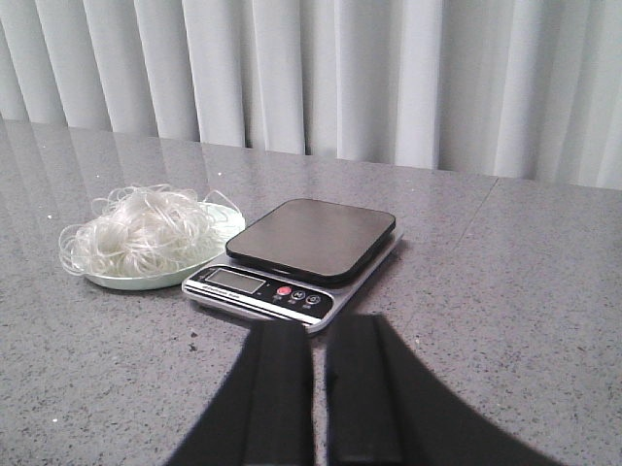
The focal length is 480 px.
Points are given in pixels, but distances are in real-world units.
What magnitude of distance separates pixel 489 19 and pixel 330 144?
1.017 feet

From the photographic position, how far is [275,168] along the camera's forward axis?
2.610 feet

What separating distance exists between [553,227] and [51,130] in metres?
1.08

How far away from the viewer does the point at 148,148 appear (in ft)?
3.13

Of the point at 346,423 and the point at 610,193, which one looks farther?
the point at 610,193

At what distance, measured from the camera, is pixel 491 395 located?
0.33 meters

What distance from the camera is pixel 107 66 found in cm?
102.5

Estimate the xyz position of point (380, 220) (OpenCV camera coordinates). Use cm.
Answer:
(7.5, -0.1, 49.7)

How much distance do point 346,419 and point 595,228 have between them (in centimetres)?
55.7

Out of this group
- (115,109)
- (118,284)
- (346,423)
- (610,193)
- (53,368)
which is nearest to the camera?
(346,423)

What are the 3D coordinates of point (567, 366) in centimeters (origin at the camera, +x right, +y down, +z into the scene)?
(18.6, 10.4, 34.7)

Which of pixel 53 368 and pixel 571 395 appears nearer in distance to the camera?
pixel 571 395

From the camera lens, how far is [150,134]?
107.9 cm

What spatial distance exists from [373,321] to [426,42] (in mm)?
657

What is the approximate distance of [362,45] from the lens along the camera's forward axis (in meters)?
0.74

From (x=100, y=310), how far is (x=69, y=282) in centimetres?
7.5

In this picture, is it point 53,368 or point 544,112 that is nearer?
point 53,368

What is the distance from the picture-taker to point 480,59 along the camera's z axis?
67.9cm

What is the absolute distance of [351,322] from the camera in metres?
0.10

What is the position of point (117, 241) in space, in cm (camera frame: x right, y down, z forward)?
(-18.2, 1.9, 45.9)

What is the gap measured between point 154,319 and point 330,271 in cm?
16.2

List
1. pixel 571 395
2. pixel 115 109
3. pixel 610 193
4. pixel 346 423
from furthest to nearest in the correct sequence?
pixel 115 109 → pixel 610 193 → pixel 571 395 → pixel 346 423

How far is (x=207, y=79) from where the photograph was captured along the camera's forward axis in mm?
898
